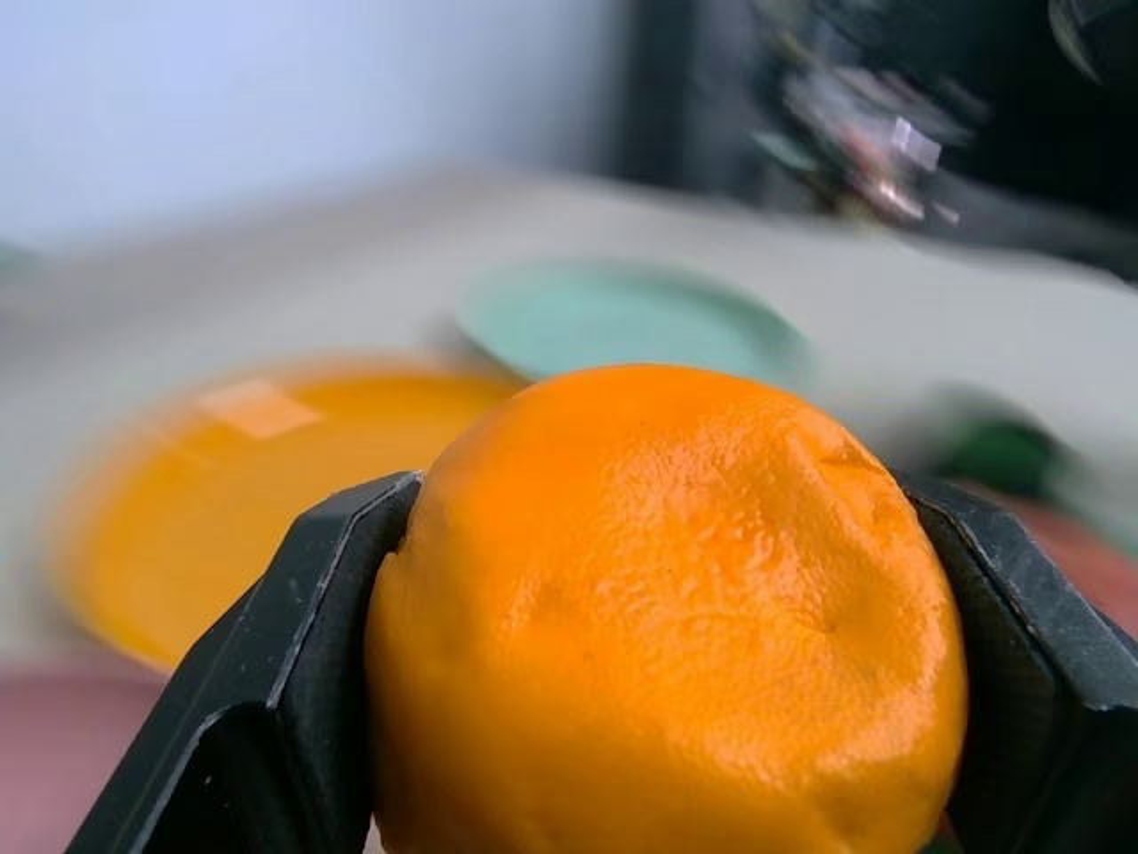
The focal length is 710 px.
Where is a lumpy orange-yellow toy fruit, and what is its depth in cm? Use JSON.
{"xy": [665, 630], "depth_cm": 6.1}
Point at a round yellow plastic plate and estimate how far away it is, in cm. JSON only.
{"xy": [203, 461], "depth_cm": 27.2}
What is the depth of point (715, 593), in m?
0.06
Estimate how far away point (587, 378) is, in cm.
8.3
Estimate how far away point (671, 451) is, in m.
0.07
